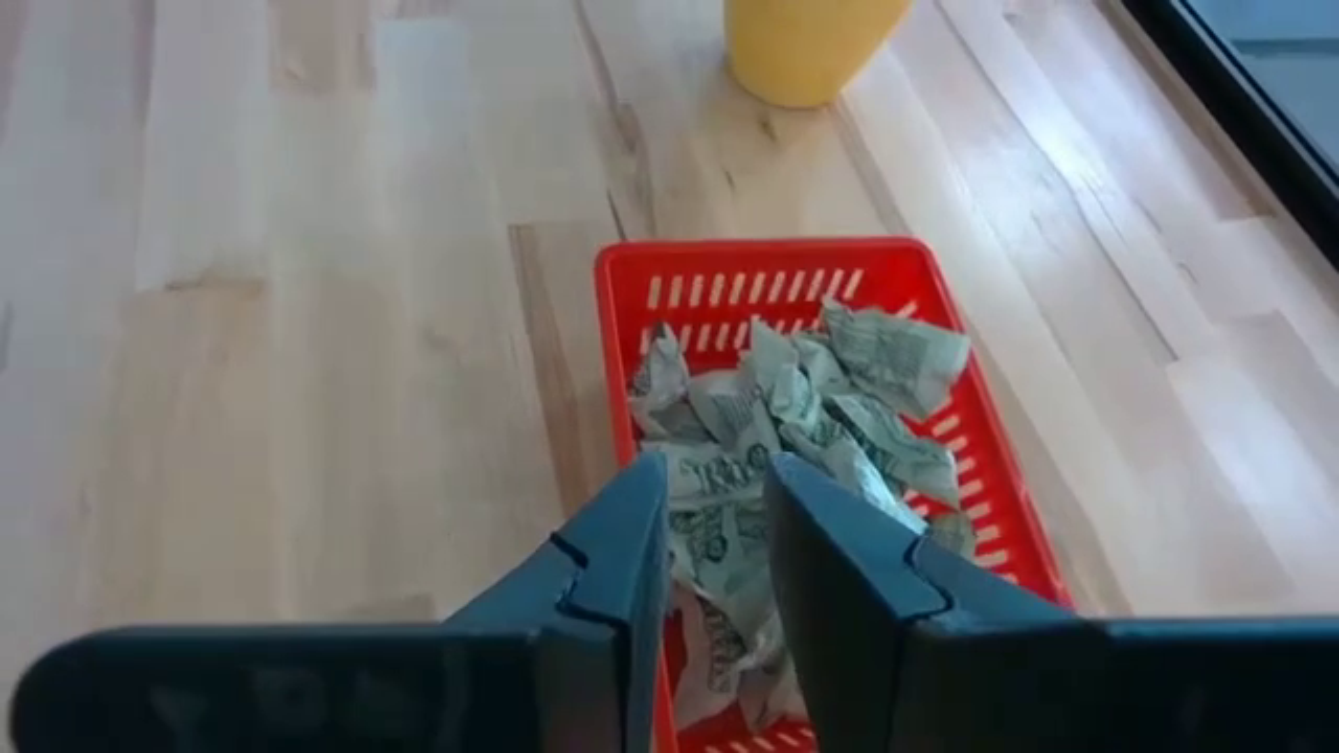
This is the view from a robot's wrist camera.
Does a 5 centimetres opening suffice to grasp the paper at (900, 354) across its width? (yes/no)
Yes.
